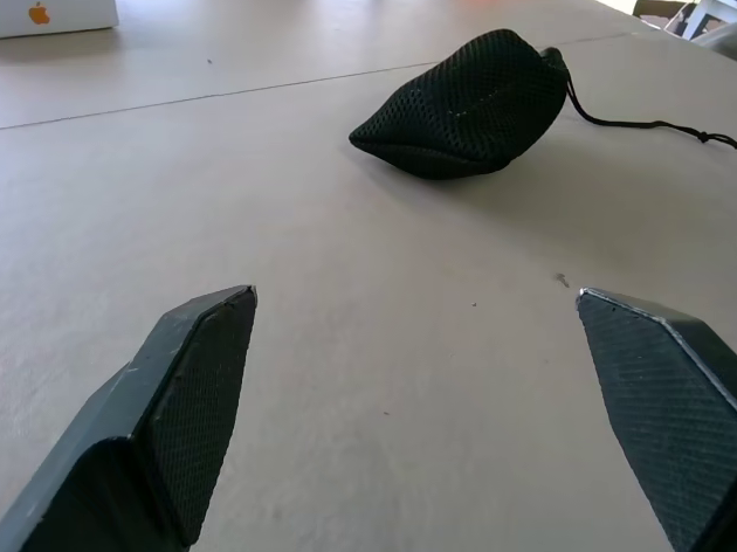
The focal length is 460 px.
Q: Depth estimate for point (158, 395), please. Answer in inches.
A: 2.4 inches
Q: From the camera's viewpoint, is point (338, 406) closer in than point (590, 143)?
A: yes
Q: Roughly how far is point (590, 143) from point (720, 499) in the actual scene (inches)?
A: 11.5 inches
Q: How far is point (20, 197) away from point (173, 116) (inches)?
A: 3.4 inches
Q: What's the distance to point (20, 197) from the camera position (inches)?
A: 6.7 inches
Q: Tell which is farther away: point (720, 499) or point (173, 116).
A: point (173, 116)
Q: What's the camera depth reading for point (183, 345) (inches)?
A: 2.7 inches
